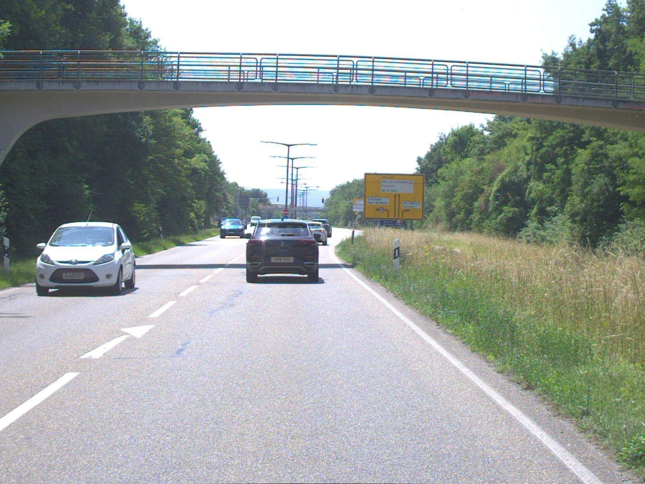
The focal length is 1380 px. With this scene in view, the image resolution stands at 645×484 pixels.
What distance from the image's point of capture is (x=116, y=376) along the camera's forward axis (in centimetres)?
1331

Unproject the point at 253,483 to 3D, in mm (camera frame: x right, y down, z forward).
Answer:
(-398, 1386, 7991)

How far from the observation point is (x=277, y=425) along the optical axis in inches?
401

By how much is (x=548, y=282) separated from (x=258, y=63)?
2601cm

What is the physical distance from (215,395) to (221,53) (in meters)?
34.5

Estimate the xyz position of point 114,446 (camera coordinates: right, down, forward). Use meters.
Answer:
(-1.40, 1.37, 9.31)

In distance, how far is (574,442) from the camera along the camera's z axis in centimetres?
952

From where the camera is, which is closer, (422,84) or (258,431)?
(258,431)

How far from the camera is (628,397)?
11.3 m

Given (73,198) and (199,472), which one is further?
(73,198)

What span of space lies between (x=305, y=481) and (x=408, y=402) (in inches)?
142

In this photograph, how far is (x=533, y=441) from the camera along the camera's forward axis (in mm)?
9517

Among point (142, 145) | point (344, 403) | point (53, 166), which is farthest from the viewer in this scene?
point (142, 145)

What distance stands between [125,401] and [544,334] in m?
6.82

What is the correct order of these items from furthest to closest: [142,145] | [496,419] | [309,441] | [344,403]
[142,145] > [344,403] > [496,419] > [309,441]

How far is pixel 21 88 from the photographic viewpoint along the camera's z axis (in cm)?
4475

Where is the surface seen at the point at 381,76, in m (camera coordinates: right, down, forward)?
(2.01, -5.53, 46.46)

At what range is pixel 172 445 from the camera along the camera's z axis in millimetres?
9296

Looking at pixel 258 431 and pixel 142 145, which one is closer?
pixel 258 431

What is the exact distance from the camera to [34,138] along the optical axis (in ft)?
173

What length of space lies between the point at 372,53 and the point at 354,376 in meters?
34.0

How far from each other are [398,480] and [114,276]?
20.4 meters

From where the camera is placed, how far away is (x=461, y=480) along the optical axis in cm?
825
